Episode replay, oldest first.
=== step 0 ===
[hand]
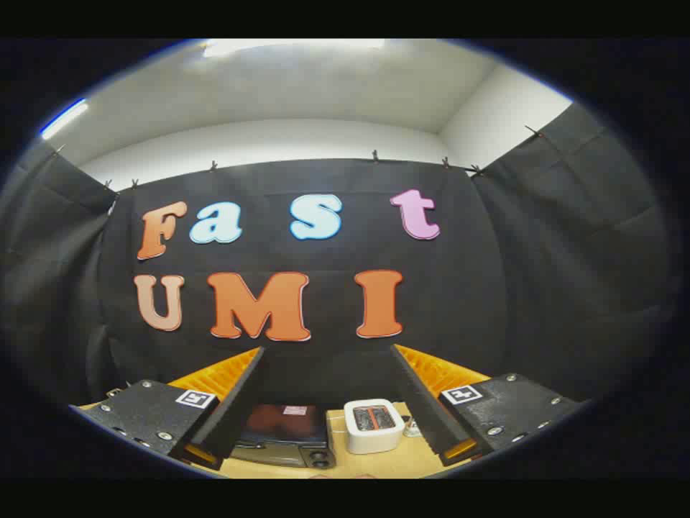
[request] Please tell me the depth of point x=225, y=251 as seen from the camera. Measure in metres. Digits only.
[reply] 0.812
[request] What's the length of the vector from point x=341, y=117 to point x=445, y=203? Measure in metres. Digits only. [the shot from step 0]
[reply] 1.897
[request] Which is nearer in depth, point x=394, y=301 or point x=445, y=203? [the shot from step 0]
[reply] point x=394, y=301
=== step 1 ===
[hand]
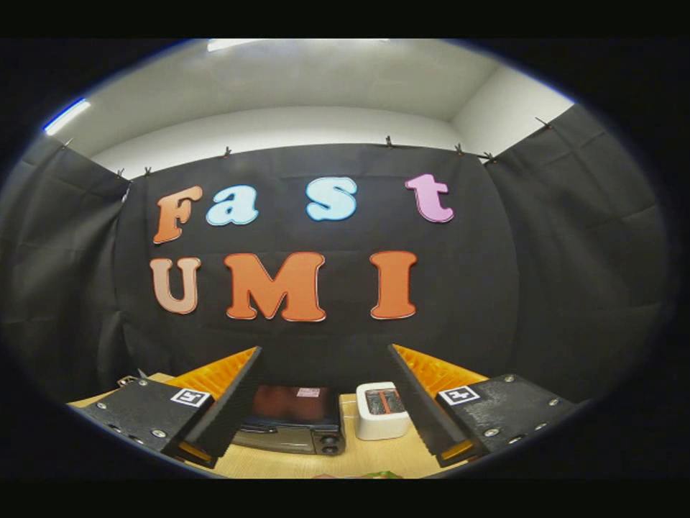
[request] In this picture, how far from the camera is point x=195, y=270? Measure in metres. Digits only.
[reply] 0.808
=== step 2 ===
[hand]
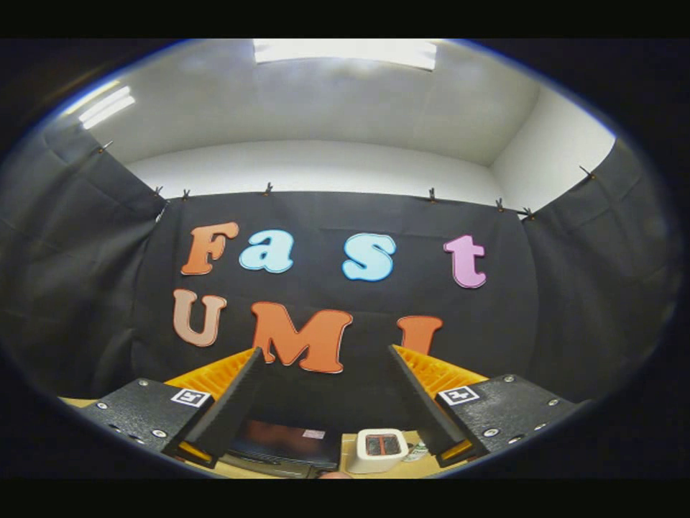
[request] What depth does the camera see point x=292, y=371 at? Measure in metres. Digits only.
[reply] 0.732
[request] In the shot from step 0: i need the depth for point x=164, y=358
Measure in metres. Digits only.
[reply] 0.658
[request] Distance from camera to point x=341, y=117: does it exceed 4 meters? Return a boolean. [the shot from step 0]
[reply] False
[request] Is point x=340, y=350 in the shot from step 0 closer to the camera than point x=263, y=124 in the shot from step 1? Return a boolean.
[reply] True
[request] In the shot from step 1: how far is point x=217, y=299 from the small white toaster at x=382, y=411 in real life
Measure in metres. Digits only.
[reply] 0.718
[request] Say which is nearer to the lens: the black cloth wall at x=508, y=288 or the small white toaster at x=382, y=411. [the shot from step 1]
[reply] small white toaster
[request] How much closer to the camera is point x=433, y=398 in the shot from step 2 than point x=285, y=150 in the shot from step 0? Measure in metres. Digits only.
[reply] 1.736
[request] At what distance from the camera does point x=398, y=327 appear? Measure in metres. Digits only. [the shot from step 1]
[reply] 0.796
